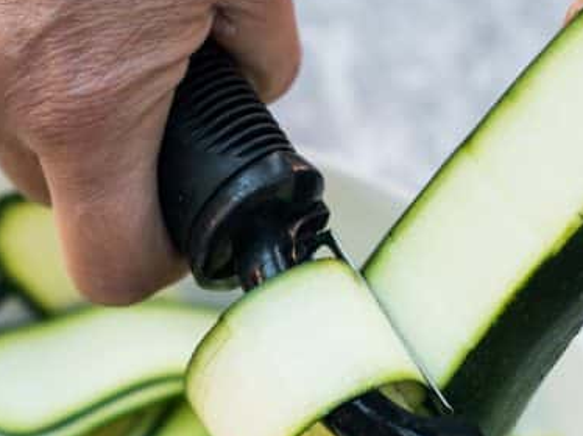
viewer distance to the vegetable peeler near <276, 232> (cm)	54
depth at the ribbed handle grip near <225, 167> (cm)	54
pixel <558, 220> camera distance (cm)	54
